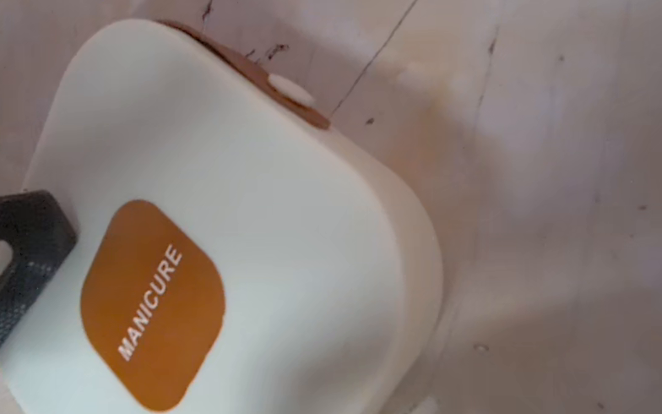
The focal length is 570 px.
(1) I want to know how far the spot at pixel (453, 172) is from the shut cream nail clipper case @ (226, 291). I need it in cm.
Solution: roughly 5.5 centimeters
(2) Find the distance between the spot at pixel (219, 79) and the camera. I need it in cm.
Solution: roughly 12.8 centimeters
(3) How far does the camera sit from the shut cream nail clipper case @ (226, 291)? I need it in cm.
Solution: roughly 12.5 centimeters
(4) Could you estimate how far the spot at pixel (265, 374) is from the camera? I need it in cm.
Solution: roughly 12.0 centimeters
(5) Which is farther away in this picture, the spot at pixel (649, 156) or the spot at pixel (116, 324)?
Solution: the spot at pixel (116, 324)
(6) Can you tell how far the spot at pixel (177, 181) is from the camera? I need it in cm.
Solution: roughly 13.1 centimeters
